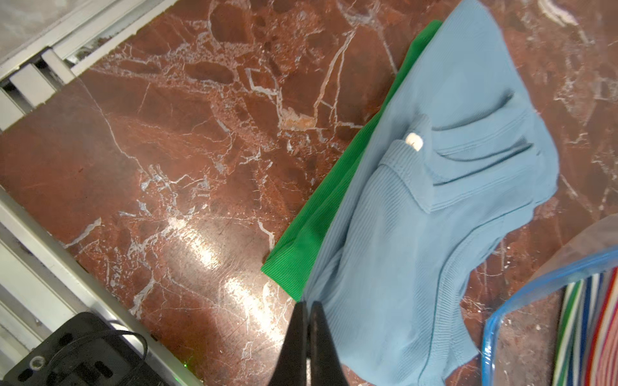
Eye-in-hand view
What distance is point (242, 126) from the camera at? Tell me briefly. Looks like 0.193 meters.
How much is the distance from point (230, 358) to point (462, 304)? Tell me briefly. Around 0.244 meters.
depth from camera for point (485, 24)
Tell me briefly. About 0.193 meters from the camera.
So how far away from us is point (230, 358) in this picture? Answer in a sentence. Its depth is about 0.197 meters.
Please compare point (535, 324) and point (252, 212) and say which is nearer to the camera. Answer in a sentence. Point (252, 212) is in front.
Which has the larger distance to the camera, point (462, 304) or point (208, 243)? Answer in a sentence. My answer is point (462, 304).
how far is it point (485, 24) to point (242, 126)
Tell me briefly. Close to 0.232 meters.
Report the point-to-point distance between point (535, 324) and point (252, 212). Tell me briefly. Approximately 0.349 meters.
